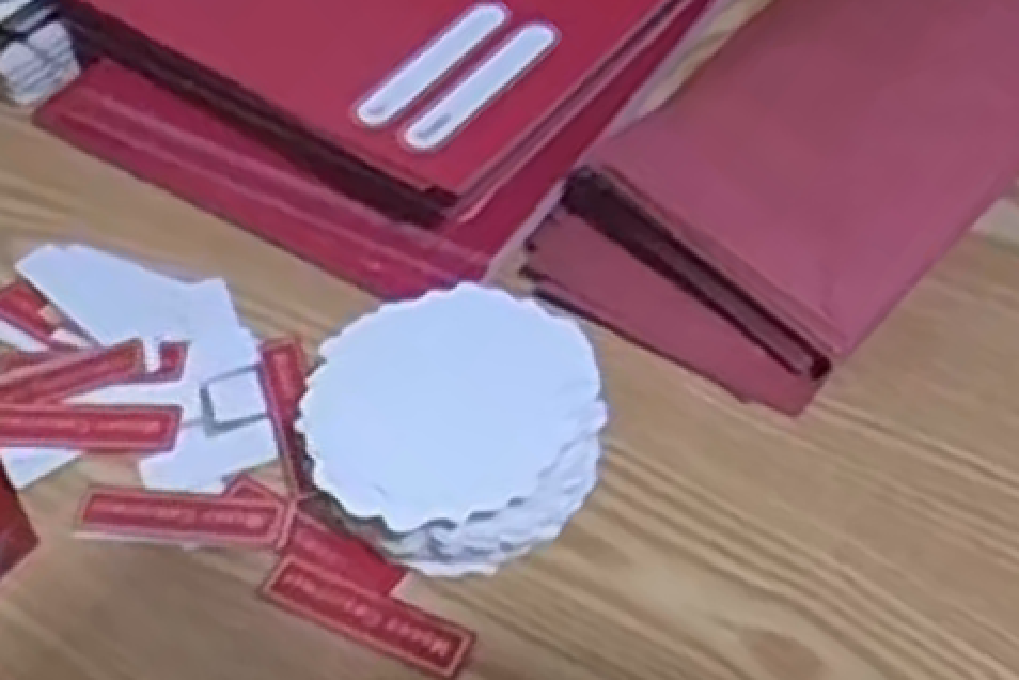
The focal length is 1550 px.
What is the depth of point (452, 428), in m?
0.410
